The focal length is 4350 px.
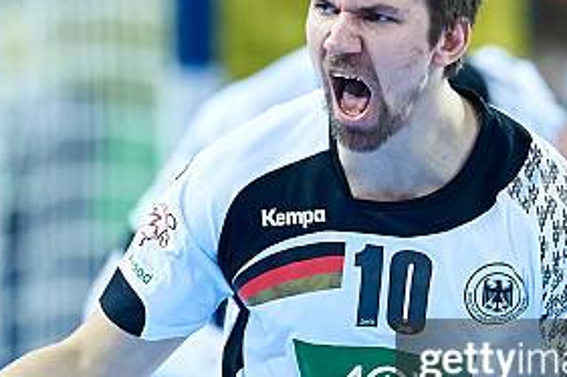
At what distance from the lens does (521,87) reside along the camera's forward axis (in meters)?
9.93

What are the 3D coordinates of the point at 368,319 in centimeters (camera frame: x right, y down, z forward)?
(15, 23, 768)

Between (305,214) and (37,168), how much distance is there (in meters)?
6.57

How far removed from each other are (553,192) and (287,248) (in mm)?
479

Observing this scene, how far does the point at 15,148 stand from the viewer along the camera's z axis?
14.1 m

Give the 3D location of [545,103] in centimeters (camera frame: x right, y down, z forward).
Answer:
(60, -19, 995)

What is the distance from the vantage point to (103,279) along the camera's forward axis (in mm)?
10490

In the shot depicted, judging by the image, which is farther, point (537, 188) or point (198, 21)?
point (198, 21)

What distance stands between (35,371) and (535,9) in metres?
9.62

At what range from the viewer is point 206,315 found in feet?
26.2

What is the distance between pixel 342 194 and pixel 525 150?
34 cm

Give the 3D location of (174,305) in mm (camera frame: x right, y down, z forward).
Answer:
(-197, 211, 7846)

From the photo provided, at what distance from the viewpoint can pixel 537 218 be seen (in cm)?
759

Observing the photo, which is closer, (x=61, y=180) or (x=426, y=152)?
(x=426, y=152)

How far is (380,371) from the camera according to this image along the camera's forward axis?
7.72 m

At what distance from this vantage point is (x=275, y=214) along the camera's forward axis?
303 inches

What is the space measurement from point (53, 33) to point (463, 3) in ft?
23.1

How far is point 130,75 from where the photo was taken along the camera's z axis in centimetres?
1449

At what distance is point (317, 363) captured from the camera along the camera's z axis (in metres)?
7.72

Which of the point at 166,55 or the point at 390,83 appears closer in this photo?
the point at 390,83

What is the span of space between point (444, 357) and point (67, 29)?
6.90 m
